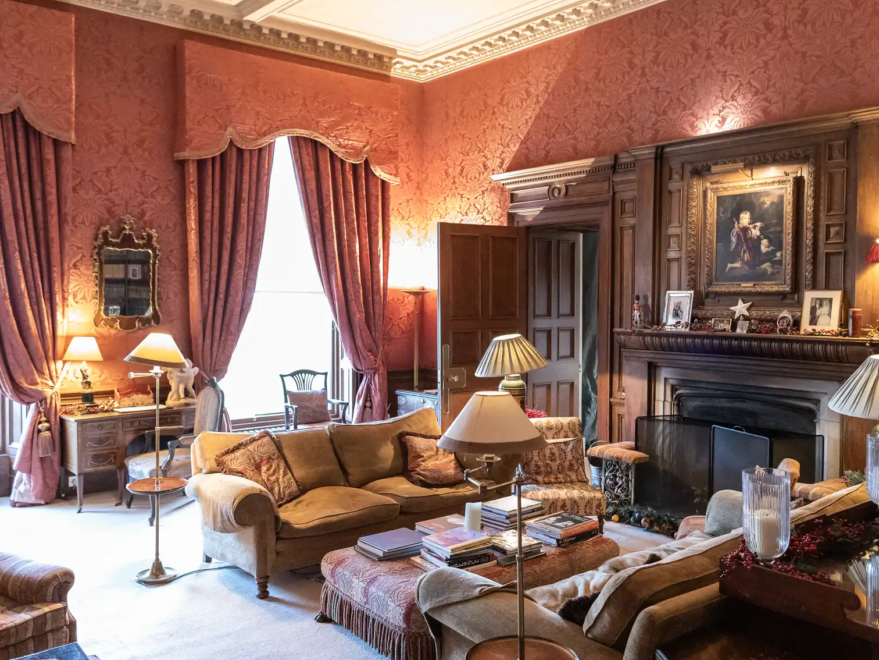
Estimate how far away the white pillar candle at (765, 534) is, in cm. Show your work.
Endpoints: (765, 509), (765, 559)
Real size ~ 16.6 cm
Size in pixels = 559 - 509 = 50 px
Focal length ~ 790 px
Distance from the camera = focal length * real size / size in pixels = 790 * 16.6 / 50 = 262.3 cm
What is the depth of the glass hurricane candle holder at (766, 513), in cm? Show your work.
Endpoints: (766, 467), (765, 560)
Real size ~ 30.4 cm
Size in pixels = sqrt((766 - 765)**2 + (560 - 467)**2) = 93 px
Distance from the camera = focal length * real size / size in pixels = 790 * 30.4 / 93 = 258.2 cm
